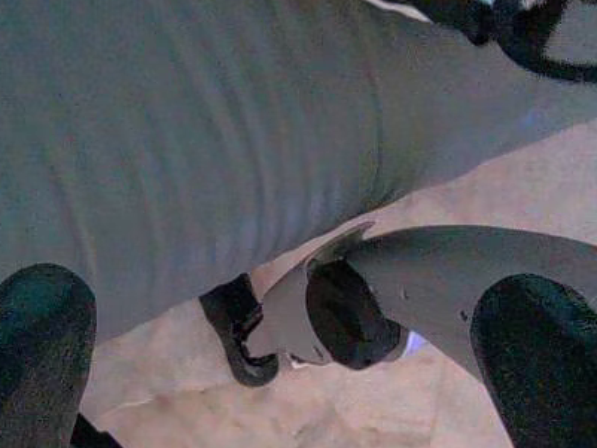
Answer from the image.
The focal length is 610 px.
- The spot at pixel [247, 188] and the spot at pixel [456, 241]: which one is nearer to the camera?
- The spot at pixel [247, 188] is nearer.
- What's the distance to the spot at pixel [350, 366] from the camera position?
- I'd estimate 17.5 in.
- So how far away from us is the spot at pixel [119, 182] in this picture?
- Maybe 10.8 in.
